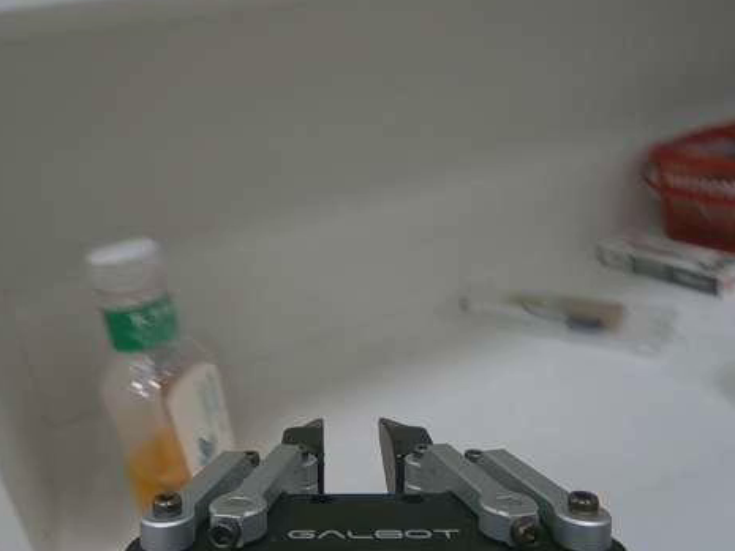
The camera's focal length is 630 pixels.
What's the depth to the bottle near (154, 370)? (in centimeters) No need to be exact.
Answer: about 35 centimetres
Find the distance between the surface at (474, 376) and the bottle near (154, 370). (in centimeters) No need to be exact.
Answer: about 31 centimetres
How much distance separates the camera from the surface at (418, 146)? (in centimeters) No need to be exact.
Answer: about 64 centimetres
